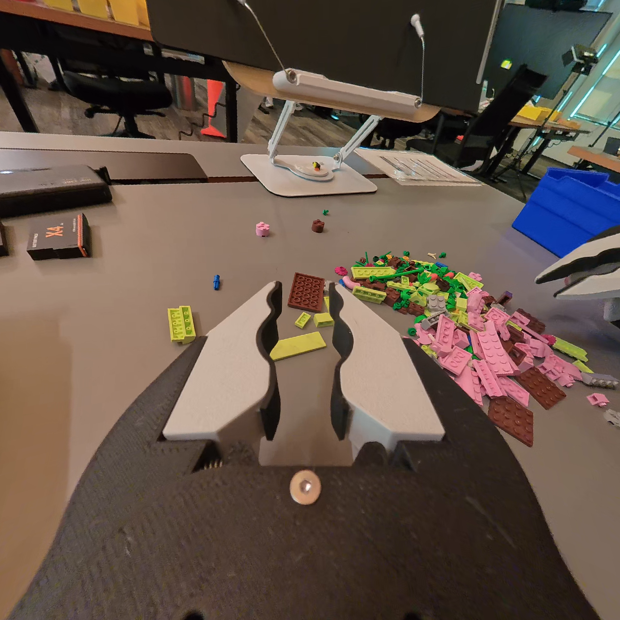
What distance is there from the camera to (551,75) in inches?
162.34

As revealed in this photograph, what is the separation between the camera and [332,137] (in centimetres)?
347.2

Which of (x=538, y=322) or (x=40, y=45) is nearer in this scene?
(x=538, y=322)

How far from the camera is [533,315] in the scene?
1.027 feet

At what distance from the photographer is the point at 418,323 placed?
10.09 inches

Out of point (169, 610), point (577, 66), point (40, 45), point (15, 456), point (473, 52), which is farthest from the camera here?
point (577, 66)

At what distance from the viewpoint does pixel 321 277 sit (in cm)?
28.7

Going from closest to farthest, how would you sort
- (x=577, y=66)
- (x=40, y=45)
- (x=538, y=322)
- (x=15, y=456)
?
(x=15, y=456)
(x=538, y=322)
(x=40, y=45)
(x=577, y=66)

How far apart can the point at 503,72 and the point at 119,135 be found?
608.8cm

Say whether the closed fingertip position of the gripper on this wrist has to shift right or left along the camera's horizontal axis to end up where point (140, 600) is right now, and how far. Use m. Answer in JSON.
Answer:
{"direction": "left", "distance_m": 0.025}

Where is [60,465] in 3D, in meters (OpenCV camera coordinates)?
(-0.130, 0.081, 0.136)

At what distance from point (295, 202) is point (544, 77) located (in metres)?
2.397

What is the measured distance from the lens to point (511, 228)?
0.497 metres

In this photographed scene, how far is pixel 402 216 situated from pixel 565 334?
0.889 ft

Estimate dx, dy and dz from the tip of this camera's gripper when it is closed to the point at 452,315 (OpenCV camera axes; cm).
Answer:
(14.5, 2.0, 11.2)

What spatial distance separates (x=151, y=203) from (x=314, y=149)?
0.425 metres

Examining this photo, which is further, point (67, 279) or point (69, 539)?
point (67, 279)

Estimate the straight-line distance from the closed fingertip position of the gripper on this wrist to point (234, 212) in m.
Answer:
0.245

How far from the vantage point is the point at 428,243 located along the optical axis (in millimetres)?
392

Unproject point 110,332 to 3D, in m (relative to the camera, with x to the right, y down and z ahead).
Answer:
(-0.148, 0.016, 0.193)

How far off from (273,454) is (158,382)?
4.31 inches

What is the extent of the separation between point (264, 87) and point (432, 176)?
19.04 inches

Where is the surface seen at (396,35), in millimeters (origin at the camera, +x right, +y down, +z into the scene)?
(110, -351, 333)

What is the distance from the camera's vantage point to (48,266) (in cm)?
22.3

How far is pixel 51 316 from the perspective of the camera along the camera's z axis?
19.2 centimetres

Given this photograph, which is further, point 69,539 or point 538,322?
point 538,322

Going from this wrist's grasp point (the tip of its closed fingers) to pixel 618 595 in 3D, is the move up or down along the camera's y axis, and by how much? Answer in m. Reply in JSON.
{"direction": "down", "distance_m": 0.172}
